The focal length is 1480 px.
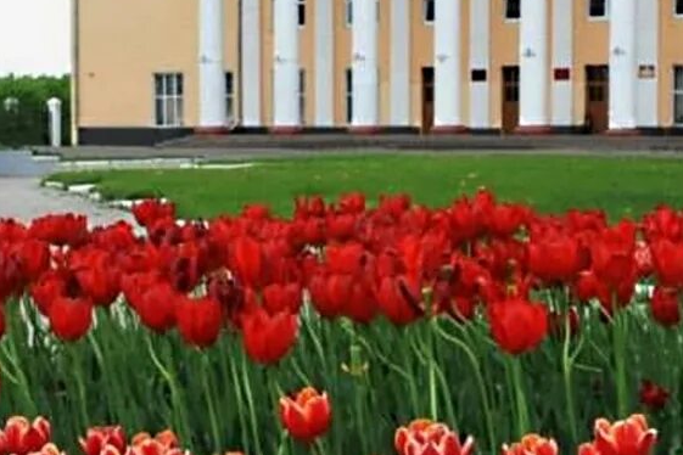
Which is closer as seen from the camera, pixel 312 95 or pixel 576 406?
pixel 576 406

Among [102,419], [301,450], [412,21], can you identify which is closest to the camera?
[301,450]

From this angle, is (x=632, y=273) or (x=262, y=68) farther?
(x=262, y=68)

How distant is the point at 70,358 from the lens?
4.18 m

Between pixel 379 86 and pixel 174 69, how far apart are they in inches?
321

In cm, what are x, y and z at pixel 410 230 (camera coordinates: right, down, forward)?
(22, 1, 461)

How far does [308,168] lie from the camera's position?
25791 mm

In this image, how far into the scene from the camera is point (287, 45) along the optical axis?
49133 millimetres

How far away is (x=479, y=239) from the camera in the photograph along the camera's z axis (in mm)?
4830

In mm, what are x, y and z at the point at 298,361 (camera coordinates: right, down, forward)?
(-119, 373, 4124)

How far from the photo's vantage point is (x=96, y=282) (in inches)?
154

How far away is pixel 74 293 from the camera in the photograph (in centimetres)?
416

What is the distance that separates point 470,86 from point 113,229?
43.7m

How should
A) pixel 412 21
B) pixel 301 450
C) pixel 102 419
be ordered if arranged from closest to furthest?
pixel 301 450, pixel 102 419, pixel 412 21

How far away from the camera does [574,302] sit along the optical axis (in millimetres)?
4160

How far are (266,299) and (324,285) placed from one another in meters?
0.21

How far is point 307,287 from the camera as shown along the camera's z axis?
416cm

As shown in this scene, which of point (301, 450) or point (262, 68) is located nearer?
point (301, 450)

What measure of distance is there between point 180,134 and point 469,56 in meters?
11.1

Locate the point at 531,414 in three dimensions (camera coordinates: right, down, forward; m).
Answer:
(0.48, 0.47, 3.72)

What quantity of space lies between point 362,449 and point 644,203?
42.7 ft

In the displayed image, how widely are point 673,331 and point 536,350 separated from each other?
0.39m

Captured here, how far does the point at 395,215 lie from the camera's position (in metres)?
5.22
